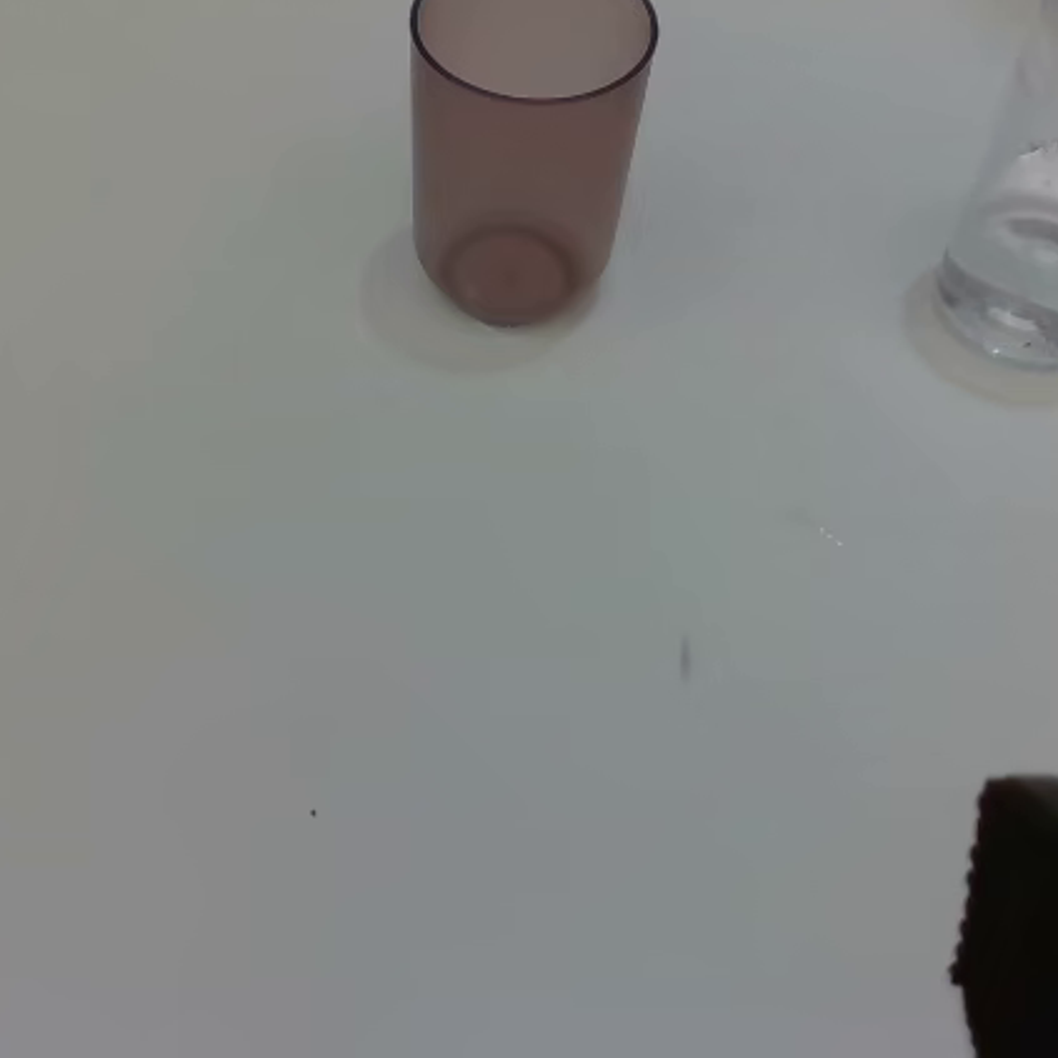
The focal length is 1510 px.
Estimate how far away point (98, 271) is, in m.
0.468
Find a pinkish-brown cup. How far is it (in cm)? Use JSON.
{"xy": [536, 38], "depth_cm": 43.3}
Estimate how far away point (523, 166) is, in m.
0.401
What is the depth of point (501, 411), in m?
0.439
